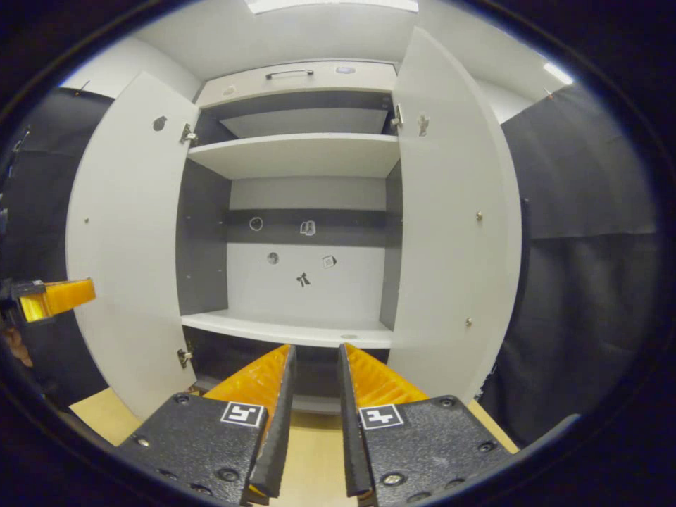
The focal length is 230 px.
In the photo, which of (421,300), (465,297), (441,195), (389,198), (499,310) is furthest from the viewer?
(389,198)

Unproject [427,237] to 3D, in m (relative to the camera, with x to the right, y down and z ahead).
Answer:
(0.114, -0.023, 0.273)

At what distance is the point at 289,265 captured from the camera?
67.2 cm

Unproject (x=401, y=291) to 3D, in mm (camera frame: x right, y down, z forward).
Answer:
(111, 75, 378)

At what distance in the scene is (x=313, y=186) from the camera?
640 millimetres

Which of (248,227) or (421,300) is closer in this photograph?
(421,300)

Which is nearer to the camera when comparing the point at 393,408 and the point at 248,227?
the point at 393,408

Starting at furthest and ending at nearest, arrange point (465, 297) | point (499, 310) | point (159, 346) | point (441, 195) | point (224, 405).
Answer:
point (159, 346) → point (441, 195) → point (465, 297) → point (499, 310) → point (224, 405)

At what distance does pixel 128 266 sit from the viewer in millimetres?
292

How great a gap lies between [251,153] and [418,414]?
0.53 m

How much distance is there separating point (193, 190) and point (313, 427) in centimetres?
84.4

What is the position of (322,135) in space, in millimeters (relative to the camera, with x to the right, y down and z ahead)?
(-25, -251, 370)

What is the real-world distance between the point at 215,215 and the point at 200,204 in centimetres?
8.1

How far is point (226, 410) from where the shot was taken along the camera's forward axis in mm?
58

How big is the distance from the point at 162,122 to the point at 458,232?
586 mm

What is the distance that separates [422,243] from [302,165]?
38.7 cm

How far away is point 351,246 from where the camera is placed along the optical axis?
65.7cm

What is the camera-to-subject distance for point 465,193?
0.17 meters

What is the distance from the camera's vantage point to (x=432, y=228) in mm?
258

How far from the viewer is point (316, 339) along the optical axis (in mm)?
418

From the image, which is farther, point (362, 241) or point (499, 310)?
point (362, 241)

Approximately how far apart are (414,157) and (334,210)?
0.37 m

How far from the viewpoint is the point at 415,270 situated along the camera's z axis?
314mm
